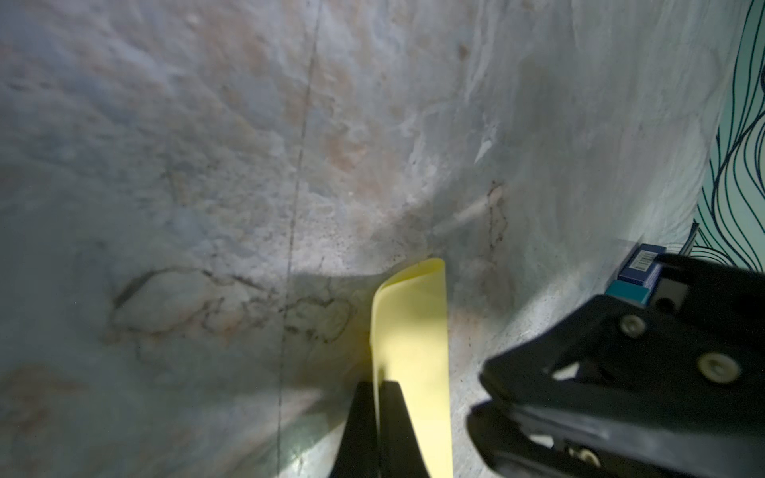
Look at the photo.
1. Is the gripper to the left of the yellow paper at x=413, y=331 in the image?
yes
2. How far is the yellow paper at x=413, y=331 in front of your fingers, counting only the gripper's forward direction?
roughly 17 mm
